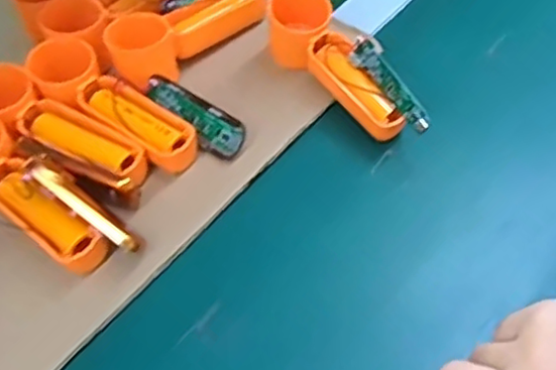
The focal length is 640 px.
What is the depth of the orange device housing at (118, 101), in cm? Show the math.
Edge pixels: (35, 47), (194, 161)
Actual span: about 13.1 cm
Span in pixels = sqrt((194 - 35)^2 + (161 - 47)^2) = 196 px
Distance = focal length * actual span / span in pixels = 640 * 13.1 / 196 = 42.8 cm
